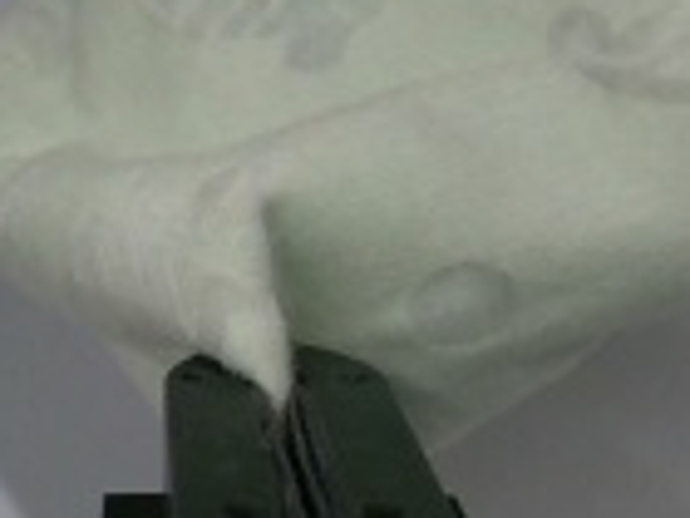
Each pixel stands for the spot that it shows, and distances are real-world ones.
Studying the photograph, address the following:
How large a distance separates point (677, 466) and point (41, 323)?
10.8 cm

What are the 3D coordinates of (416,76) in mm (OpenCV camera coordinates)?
(7, -19, 119)

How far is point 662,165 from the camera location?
10.5 cm

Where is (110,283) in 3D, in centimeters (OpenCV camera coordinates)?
(-2.5, 0.3, 11.2)

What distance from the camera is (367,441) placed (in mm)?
88

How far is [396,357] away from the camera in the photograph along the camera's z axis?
4.63 inches

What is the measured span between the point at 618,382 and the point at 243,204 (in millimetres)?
96

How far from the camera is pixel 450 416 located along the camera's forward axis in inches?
5.14

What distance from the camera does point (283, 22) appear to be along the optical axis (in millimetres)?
125

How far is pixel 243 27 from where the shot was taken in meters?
0.127

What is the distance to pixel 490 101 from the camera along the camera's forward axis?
11.0 centimetres

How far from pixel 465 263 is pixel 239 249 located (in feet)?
0.073

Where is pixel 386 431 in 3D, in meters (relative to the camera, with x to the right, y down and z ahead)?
(0.003, 0.014, 0.090)

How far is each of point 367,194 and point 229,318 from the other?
18mm

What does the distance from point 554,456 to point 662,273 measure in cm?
6.6

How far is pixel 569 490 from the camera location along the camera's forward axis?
0.552 feet

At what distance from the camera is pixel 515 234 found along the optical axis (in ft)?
0.341
